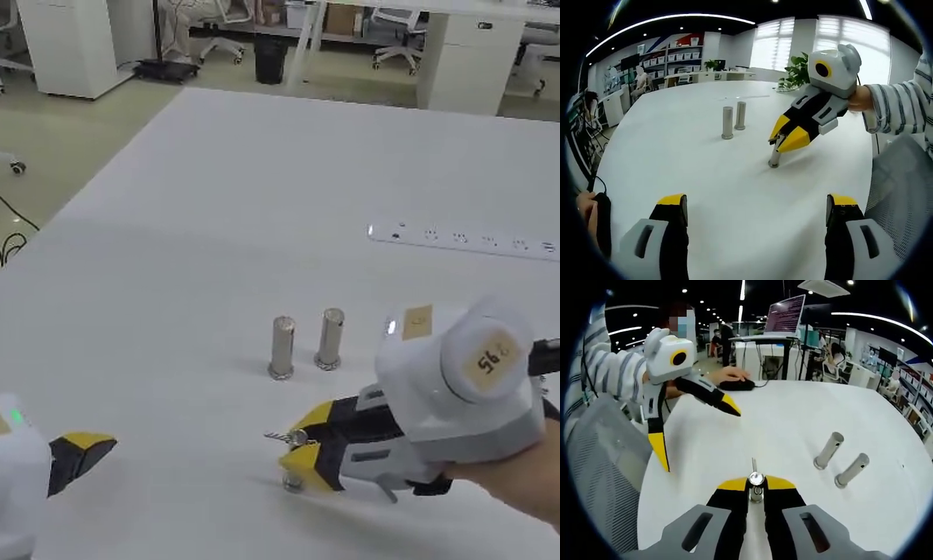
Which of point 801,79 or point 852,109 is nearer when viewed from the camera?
point 852,109

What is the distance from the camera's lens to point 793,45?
2.289 metres

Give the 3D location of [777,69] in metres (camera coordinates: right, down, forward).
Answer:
(0.643, -2.039, 3.015)

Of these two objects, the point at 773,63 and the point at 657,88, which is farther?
the point at 657,88

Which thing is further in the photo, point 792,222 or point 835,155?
point 835,155

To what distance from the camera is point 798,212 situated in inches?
5.36

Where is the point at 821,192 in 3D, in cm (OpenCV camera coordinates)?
(10.6, 8.0, 16.5)

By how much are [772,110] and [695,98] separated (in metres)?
0.344

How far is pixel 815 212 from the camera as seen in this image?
13.6cm

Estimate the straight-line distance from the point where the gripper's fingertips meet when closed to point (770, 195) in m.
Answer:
0.047

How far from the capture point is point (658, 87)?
3.295 meters

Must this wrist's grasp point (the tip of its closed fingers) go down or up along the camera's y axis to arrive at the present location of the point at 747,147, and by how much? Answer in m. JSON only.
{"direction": "up", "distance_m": 0.049}

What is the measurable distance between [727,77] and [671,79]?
216.8 centimetres

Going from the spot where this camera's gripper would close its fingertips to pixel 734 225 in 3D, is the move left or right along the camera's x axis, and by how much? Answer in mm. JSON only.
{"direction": "left", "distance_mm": 27}

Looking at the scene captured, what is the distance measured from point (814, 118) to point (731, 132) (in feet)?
0.543

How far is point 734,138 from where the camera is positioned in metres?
0.261

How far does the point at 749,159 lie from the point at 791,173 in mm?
75

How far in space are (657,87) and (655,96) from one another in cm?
454.0

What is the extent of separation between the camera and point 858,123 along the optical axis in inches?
23.81

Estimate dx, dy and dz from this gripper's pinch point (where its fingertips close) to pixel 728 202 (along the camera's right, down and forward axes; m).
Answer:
(-0.036, 0.017, 0.025)

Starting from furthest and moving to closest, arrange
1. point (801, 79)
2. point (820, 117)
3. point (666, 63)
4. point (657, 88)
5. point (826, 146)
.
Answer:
point (657, 88), point (666, 63), point (801, 79), point (826, 146), point (820, 117)

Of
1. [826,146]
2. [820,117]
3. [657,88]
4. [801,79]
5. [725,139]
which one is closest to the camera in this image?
[820,117]

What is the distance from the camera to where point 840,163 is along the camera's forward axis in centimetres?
23.2

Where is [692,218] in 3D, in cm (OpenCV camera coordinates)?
(-7.3, 9.0, 11.1)

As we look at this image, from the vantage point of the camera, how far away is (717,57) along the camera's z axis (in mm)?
4126

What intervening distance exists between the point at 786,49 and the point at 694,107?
11.164 feet

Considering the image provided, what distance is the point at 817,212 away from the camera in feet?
0.443
